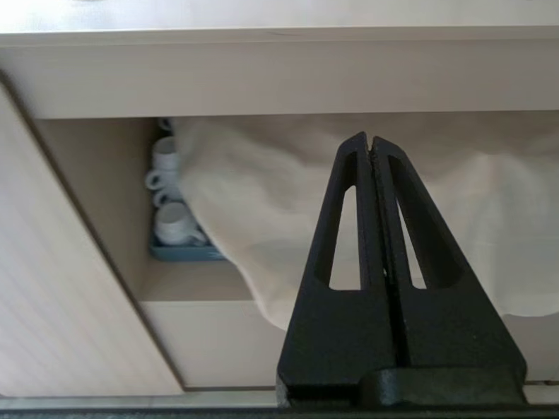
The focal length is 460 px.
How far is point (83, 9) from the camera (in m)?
0.469
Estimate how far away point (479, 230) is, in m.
0.739
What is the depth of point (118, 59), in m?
0.452
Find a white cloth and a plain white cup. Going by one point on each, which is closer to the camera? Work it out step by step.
White cloth: at (503, 163), depth ~ 71.2 cm
Plain white cup: at (177, 230), depth ~ 79.9 cm
Depths: 71.2 < 79.9
Answer: white cloth
